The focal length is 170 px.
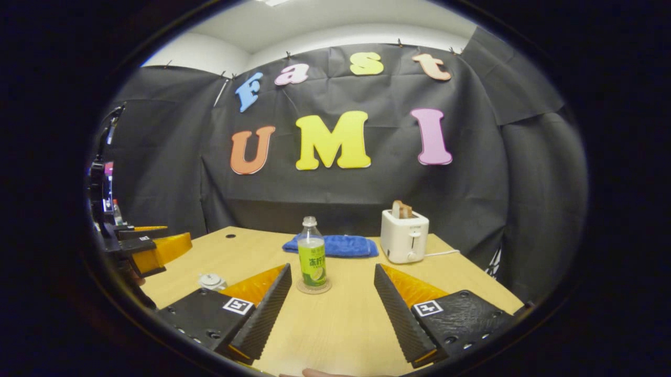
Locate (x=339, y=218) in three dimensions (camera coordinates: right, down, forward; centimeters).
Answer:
(1.0, 13.2, 77.3)

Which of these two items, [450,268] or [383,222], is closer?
[450,268]

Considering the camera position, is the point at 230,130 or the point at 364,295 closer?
the point at 364,295

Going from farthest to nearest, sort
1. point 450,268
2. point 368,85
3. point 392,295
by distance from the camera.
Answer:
point 368,85 → point 450,268 → point 392,295

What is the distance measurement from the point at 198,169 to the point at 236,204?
1.641 ft

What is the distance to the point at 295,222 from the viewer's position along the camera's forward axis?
825 mm

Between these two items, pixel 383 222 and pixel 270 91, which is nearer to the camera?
pixel 383 222

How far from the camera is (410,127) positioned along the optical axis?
68.9 cm

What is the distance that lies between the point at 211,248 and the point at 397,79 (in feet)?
4.465

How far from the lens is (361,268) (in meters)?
0.483

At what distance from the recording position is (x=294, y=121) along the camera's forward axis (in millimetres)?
834

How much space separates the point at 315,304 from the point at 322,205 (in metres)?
0.529

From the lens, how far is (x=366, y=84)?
75.3 cm

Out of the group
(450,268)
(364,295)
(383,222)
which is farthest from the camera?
(383,222)

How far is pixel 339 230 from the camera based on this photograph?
0.782 meters

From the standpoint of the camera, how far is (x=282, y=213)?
83.7cm

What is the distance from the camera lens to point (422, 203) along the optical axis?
0.690m

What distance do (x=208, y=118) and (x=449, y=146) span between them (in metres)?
1.710

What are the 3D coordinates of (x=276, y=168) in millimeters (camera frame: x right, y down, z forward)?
(-330, -149, 848)

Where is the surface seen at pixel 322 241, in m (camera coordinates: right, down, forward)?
(-0.036, 0.126, 0.368)

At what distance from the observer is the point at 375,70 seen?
73.9 centimetres

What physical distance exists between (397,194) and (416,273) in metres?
0.395

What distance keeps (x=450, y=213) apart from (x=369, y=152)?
50.5 centimetres
